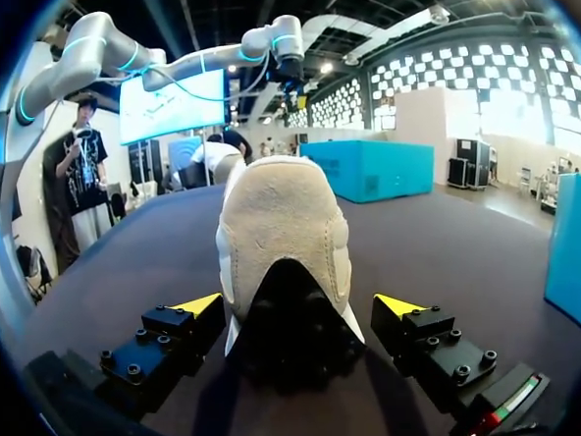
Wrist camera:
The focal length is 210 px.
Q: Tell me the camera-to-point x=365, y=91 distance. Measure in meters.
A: Around 5.19 meters.
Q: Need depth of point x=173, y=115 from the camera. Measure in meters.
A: Roughly 1.42 meters.
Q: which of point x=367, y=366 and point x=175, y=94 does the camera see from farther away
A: Point x=175, y=94 is farther.
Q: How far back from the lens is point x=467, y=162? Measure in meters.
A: Depth: 3.72 meters.
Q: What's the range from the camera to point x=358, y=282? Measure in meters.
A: Its depth is about 0.19 meters.
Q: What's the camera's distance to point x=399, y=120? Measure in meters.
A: I'd say 4.70 meters.
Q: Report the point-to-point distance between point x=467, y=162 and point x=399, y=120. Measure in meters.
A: Straight line: 2.21 meters.
